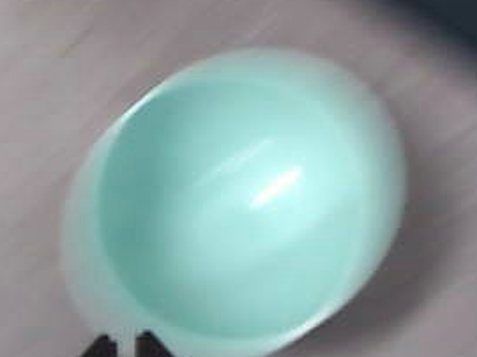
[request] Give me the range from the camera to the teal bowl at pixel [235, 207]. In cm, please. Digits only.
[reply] 35.8
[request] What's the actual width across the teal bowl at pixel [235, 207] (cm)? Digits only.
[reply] 11.6
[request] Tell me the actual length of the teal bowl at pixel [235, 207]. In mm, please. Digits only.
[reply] 166
